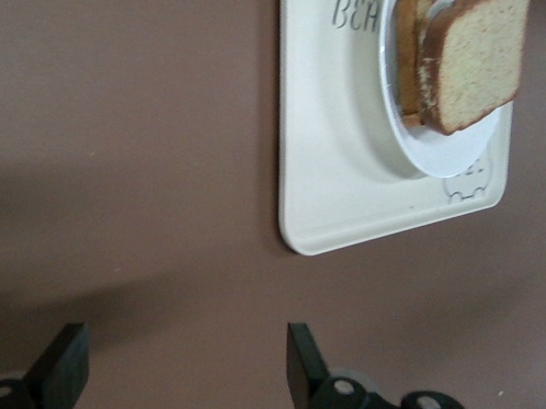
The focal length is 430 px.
Prompt: Where does the tray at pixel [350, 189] sit laterally compared with the fingertips?
a: 126 mm to the left
b: 126 mm to the right
Response: b

Prompt: How far ahead along the tool axis is the tray from the TCP?
a: 143 mm
b: 202 mm
Response: b

Prompt: Vertical offset of the tray w.r.t. gripper axis, end-effector frame.
a: 35 mm up
b: 35 mm down
Response: a

